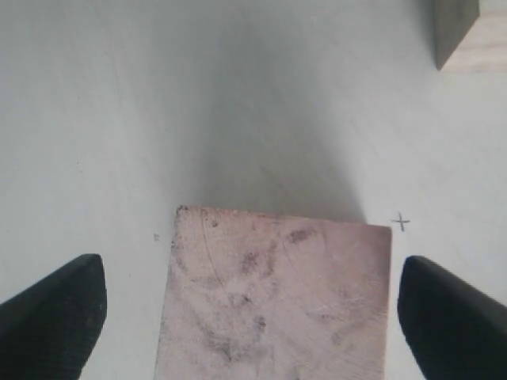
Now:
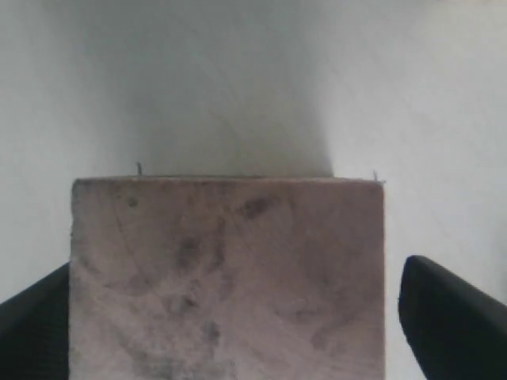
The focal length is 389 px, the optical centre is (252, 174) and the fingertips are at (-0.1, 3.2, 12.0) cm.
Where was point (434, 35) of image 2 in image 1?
[438, 97]
